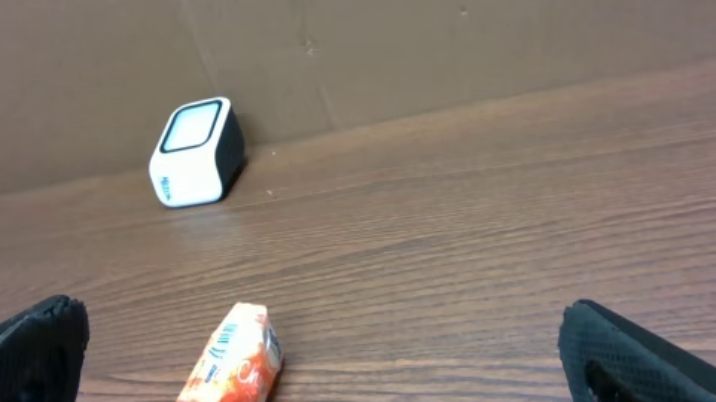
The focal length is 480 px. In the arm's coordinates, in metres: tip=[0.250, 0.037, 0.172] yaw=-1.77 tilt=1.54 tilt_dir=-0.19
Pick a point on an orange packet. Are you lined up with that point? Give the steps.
Orange packet: pixel (235, 371)
Going straight down, the gripper lands: below the picture
Gap right in the picture ~ -0.101 m
Gap up in the picture ~ 0.121 m
Picture right, in the arm's axes = (cos(yaw), sin(yaw)) = (cos(-1.77), sin(-1.77)) = (-0.198, -0.980)
Picture up, in the arm's axes = (-sin(yaw), cos(yaw)) = (0.980, -0.198)
Move = gap right * picture right + gap up * picture up = -0.101 * (-0.198, -0.980) + 0.121 * (0.980, -0.198) = (0.139, 0.075) m
New position = tip + move = (0.250, 0.037) + (0.139, 0.075) = (0.389, 0.112) m
Distance to move = sqrt(0.139**2 + 0.075**2) = 0.158 m
Lined up (within 0.02 m)? 0.158 >= 0.02, so no
